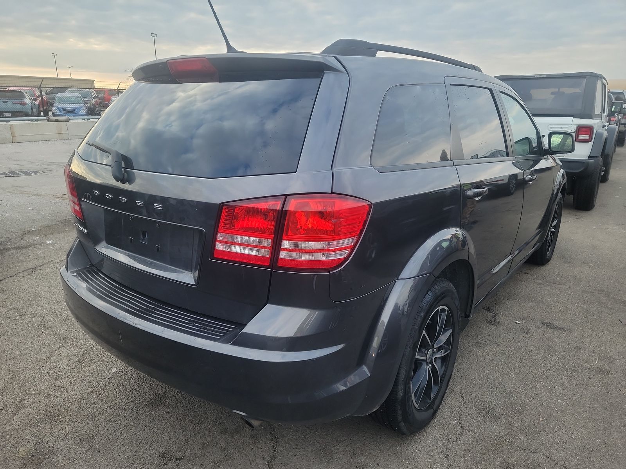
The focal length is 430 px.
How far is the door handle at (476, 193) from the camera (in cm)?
191.2
